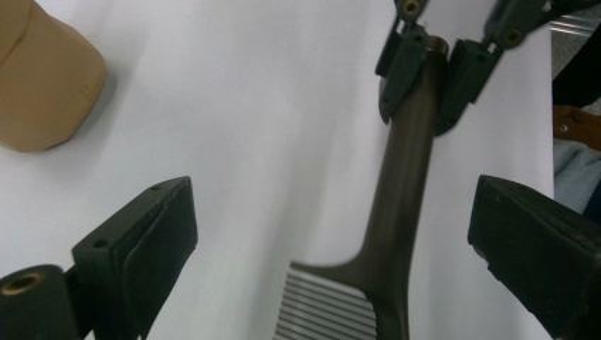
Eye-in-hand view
distance camera point <135, 94>
[1] 318 millimetres [2] 202 millimetres
[2]
what is distance of the comb @ <404, 184> to the camera
[1] 119 millimetres [2] 79 millimetres
[1]
Which of the cup @ <41, 78> and the teeth @ <326, 312> is at the greater distance from the camera?
[1] the cup [2] the teeth
[1]
Is it the case that point <478, 235> is closer to the camera than point <227, 291>?
[1] Yes [2] No
[1]
What's the distance to point <382, 133> from the camera position?
[1] 413 millimetres [2] 201 millimetres [3] 851 millimetres [4] 1754 millimetres
[2]
From the camera, how far is point <199, 159>?
[1] 190 millimetres [2] 684 millimetres [3] 360 millimetres
[1]
How far are the cup @ <41, 78> and the teeth @ <326, 312> from each other?
[1] 304 millimetres [2] 104 millimetres [3] 178 millimetres
[3]
What's the range from the camera to point <350, 220>?
[1] 182 millimetres [2] 376 millimetres
[1]
